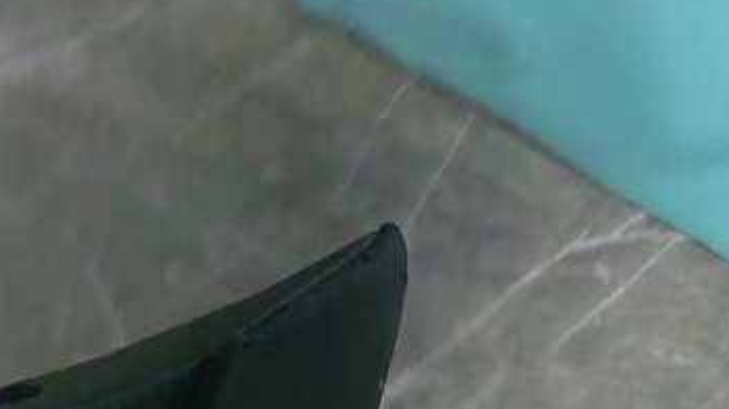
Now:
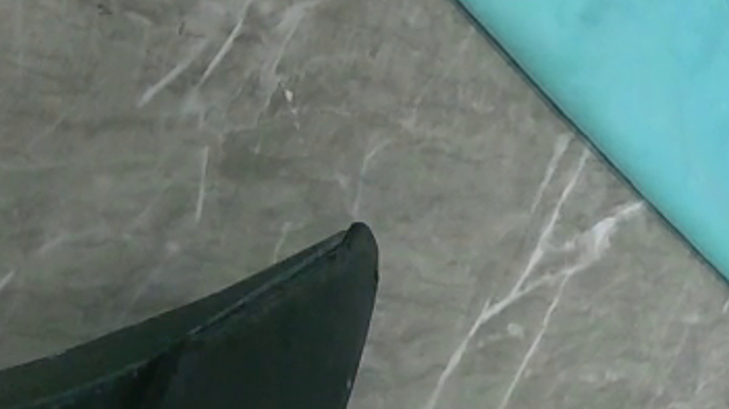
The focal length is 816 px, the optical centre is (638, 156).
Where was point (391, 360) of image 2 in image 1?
[468, 249]
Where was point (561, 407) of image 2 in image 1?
[616, 369]
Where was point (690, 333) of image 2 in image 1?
out of view
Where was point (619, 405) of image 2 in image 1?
[675, 393]
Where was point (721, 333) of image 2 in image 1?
out of view
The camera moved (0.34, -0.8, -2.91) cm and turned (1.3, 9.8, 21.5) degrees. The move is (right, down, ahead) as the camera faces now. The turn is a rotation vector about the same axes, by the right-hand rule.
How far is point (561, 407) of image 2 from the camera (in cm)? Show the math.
Same point in image 1: (616, 369)
Lens distortion: small
Without the rotation = (616, 369) rotated by (-1.3, -9.8, -21.5) degrees = (562, 410)
Disparity in y = 410 − 407 = 3 px, too small to triangulate
Depth ≈ 32.3 cm
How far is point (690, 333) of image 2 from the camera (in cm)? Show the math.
Same point in image 1: out of view, so can't triangulate
Depth ≈ 38.5 cm
